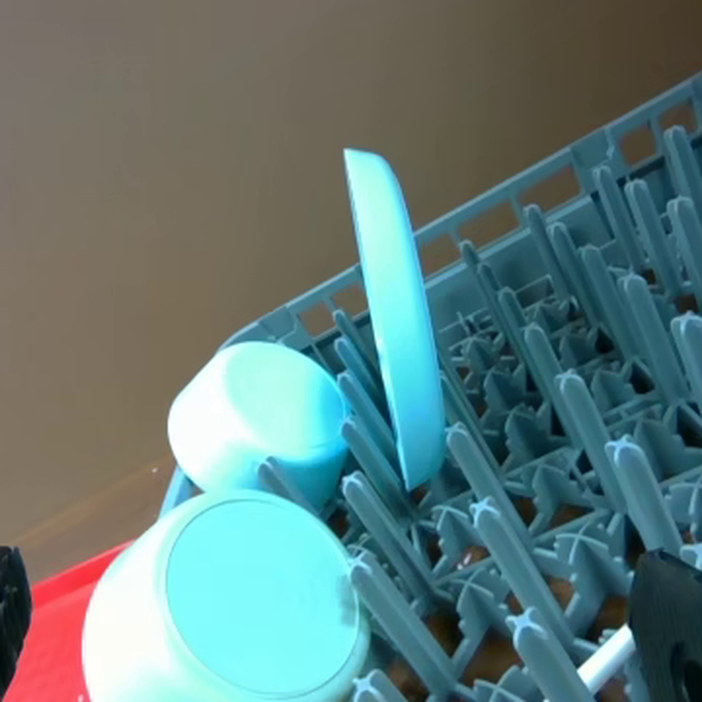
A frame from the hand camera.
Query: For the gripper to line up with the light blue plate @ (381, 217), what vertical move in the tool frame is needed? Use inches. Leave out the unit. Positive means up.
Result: 0.3
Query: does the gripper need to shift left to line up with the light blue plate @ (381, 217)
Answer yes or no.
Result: No.
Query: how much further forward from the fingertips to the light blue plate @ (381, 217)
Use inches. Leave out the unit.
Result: 8.2
